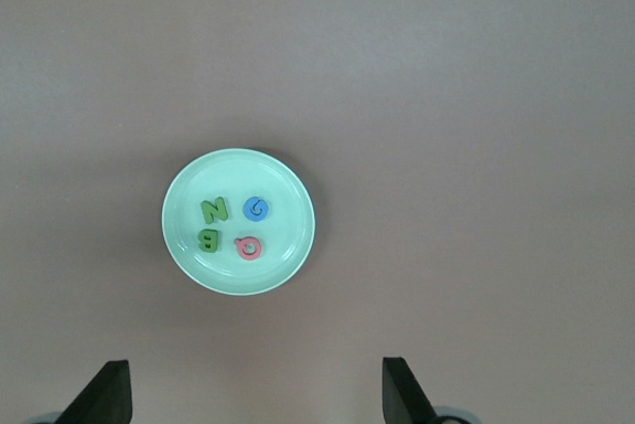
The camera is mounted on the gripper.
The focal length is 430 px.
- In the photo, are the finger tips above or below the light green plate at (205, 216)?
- The finger tips appear below the light green plate at (205, 216) in the photo.
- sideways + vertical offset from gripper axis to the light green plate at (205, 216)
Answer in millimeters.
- Shift 91 millimeters left and 4 millimeters up.
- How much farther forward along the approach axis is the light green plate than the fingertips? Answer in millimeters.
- That'd be 411 millimeters.
